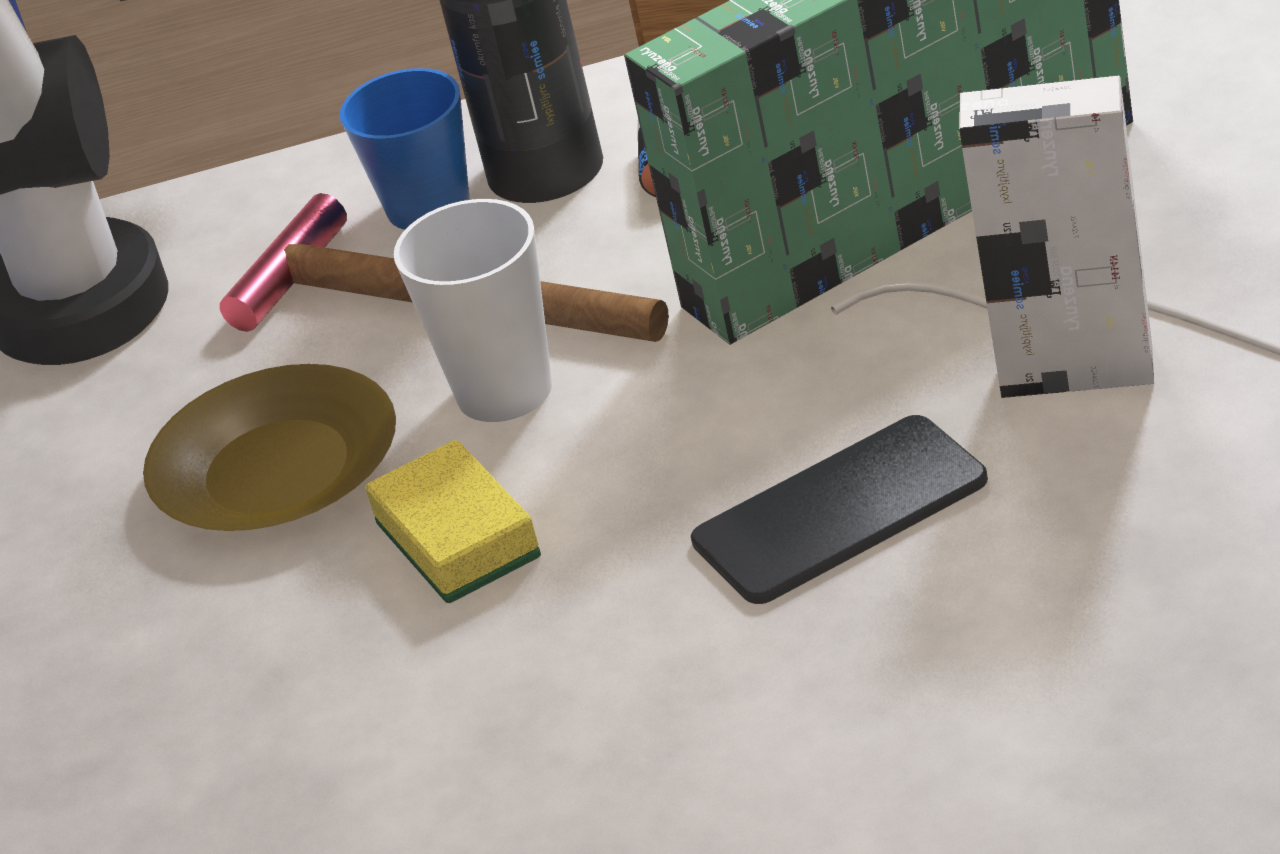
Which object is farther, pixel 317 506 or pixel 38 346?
pixel 38 346

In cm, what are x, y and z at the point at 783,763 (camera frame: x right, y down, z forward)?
(7.2, 16.9, 169.6)

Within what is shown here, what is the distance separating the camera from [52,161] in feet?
6.592

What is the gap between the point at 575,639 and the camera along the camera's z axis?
5.902 ft

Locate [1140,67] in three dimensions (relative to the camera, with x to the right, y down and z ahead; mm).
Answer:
(314, -225, 2119)

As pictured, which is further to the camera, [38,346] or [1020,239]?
[38,346]

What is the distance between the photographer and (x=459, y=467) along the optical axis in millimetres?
1885

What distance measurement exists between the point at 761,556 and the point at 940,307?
0.771ft

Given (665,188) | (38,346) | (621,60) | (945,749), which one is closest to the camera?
(945,749)

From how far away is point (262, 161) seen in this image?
2227 mm

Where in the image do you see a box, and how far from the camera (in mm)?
[832,132], 1942 mm

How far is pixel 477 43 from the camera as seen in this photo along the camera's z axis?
6.756 feet

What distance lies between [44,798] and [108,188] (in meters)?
2.308

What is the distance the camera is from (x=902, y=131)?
6.468 ft

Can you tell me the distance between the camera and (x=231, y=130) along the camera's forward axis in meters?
4.065

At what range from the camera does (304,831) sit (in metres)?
1.723

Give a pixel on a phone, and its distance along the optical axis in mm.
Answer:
(838,508), 1829 mm

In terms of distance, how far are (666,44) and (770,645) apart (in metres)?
0.360

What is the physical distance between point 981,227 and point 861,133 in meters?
0.162
